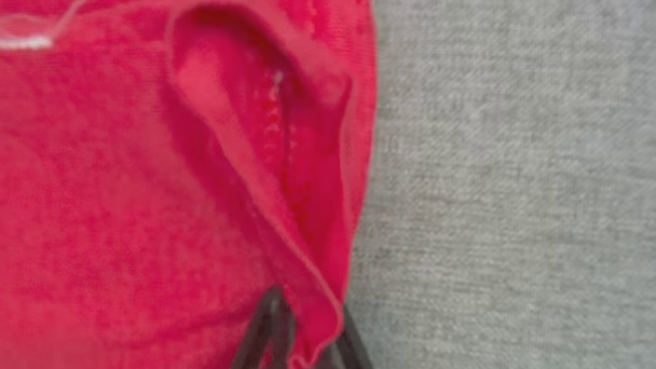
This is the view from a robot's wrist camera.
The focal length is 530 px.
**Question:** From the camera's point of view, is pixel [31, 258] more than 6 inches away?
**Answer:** no

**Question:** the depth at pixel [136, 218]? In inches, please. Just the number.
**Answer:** 3.7

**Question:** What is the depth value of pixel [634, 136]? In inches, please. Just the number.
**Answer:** 3.7

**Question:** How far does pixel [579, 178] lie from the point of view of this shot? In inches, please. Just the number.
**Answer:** 3.7

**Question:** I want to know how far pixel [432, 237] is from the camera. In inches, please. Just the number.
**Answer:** 3.7

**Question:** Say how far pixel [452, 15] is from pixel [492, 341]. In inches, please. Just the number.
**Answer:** 2.2

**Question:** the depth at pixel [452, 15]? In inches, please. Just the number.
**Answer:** 3.9

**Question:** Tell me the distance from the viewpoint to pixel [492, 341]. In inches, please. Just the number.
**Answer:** 3.6

